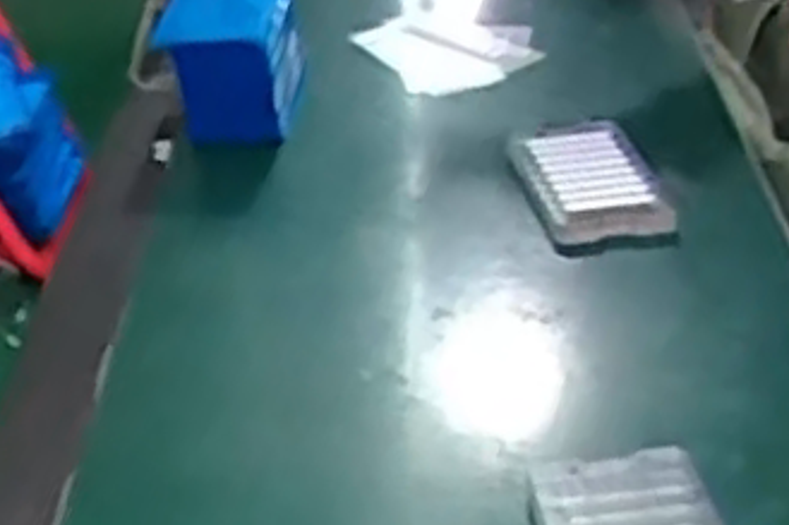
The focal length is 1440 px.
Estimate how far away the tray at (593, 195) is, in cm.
83.1
